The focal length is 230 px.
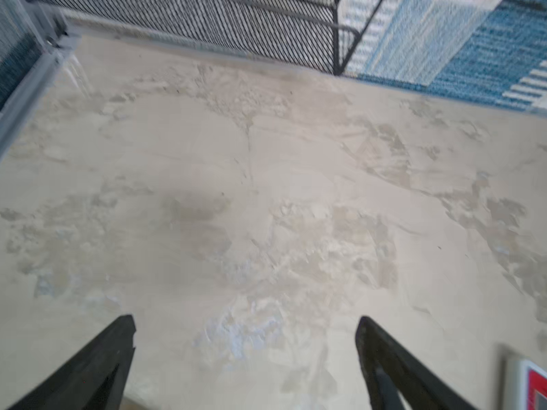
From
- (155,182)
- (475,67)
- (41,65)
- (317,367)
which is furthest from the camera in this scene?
(475,67)

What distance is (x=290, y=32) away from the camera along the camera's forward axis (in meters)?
0.211

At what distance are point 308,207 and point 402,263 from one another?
0.113m

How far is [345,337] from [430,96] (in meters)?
0.406

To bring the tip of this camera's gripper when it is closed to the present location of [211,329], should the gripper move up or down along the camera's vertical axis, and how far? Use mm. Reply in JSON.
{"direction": "down", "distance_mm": 51}

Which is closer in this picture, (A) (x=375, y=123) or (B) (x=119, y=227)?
(B) (x=119, y=227)

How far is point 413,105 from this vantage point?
1.303ft

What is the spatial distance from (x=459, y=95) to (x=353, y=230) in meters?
0.386

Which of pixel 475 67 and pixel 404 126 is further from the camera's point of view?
pixel 475 67

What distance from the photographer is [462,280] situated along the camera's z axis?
0.279 metres

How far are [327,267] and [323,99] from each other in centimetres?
23.5

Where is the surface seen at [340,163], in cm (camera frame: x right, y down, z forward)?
(8.3, -5.0, 30.7)

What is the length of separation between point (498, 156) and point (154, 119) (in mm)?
496

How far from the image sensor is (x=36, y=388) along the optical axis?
0.056m

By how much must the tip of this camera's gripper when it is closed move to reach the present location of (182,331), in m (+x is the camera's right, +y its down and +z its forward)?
(-0.064, 0.051, 0.092)

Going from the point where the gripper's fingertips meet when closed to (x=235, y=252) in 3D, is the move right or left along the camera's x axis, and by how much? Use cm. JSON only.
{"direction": "left", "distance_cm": 2.6}

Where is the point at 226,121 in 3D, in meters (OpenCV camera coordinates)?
(-0.063, -0.102, 0.291)

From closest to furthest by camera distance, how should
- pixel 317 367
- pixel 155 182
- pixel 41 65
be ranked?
1. pixel 317 367
2. pixel 155 182
3. pixel 41 65

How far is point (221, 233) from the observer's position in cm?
22.9

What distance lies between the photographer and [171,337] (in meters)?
0.183

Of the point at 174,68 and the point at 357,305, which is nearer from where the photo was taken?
the point at 357,305

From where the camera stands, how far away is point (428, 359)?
9.20 inches

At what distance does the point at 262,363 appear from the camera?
194mm

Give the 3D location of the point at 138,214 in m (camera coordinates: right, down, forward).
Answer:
(-0.136, 0.009, 0.215)

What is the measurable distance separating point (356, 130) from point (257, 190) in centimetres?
17.8

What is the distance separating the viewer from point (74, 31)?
0.986 feet

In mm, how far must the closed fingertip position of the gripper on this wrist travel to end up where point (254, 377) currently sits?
125
